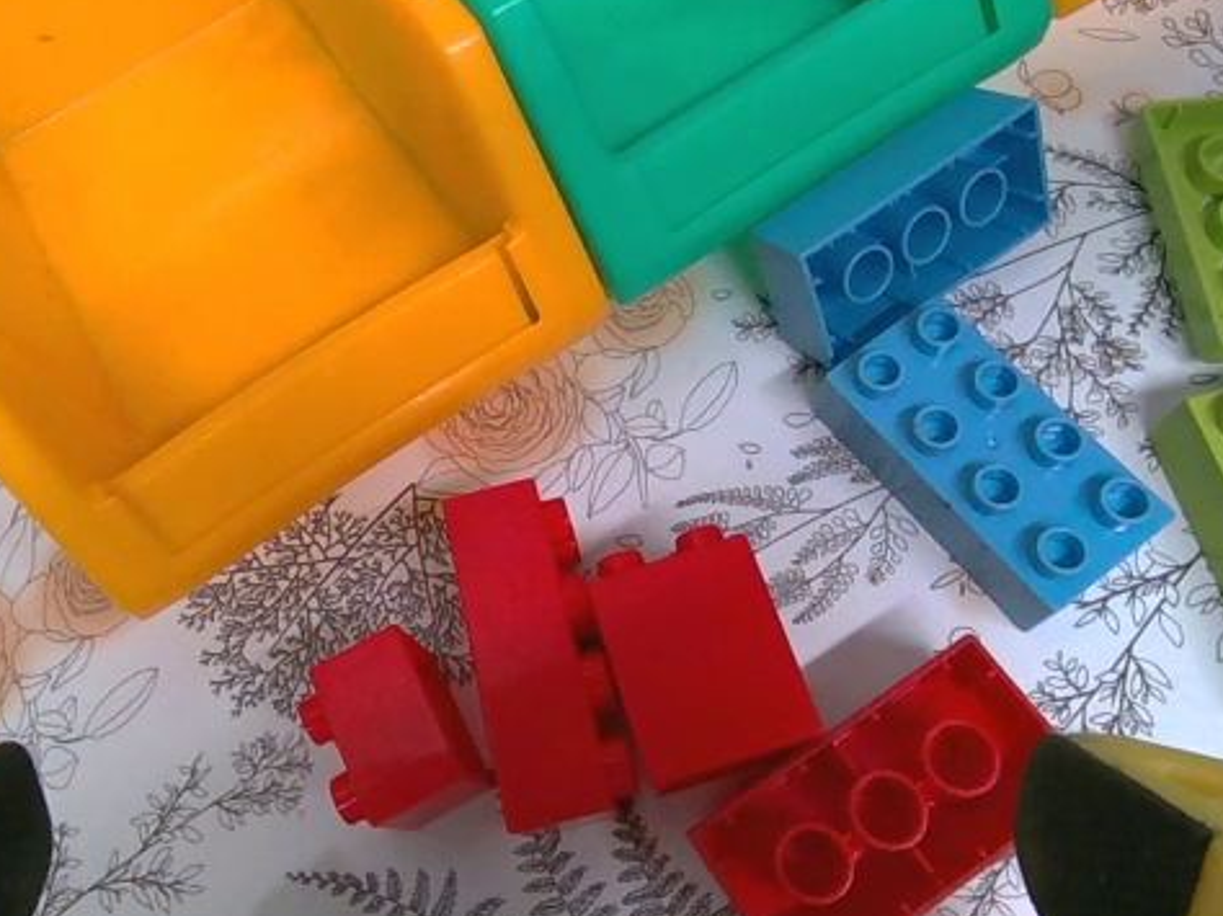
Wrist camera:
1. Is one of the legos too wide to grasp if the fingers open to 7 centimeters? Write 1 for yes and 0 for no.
0
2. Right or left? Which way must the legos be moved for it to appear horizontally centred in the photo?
Left.
